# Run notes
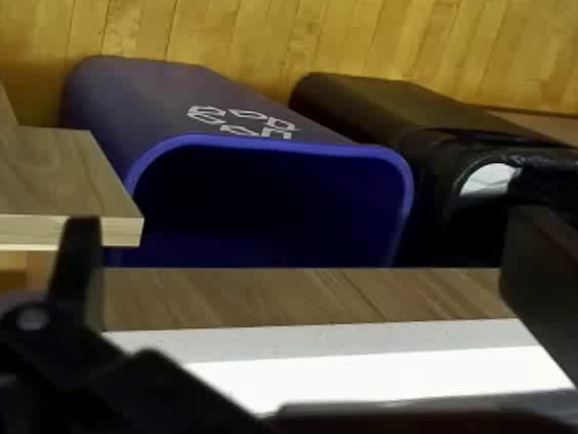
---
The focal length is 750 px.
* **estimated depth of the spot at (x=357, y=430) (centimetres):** 9.9
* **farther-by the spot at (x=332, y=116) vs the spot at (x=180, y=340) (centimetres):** 74.8
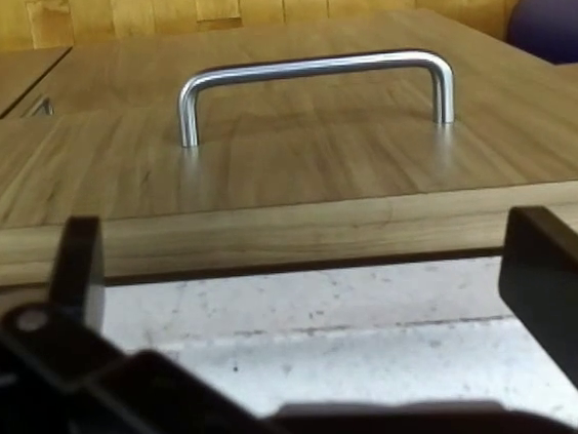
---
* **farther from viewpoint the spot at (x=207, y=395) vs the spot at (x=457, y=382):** spot at (x=457, y=382)
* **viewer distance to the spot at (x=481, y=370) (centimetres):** 20.7
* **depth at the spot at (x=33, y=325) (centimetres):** 11.1
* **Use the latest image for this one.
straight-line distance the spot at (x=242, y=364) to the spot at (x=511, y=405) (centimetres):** 7.0
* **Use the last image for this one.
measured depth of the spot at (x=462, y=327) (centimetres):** 20.3
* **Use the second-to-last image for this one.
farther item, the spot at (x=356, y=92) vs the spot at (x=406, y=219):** spot at (x=356, y=92)
